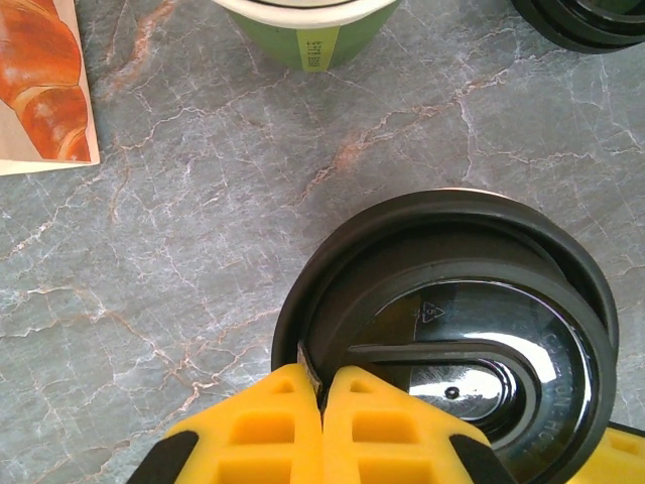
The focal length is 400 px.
Is the surface at column 417, row 156 less than 50 centimeters away from where the picture was taken? Yes or no?

yes

Is the round black lid @ column 453, row 333 less than 6 centimeters away from where the picture was taken? Yes or no?

no

Is the surface at column 576, row 77 less than 9 centimeters away from where the picture was taken? Yes or no?

no

Is the surface at column 453, row 429 less than 4.6 centimeters away from where the picture was taken? Yes or no?

no

Is the surface at column 545, row 91 less than 10 centimeters away from where the picture was taken? Yes or no?

no

Is the surface at column 512, row 394 less than 4 centimeters away from where the picture was taken? Yes or no?

no

So how far away from us is the surface at column 518, row 444 in this picture? Round it.

about 10 centimeters

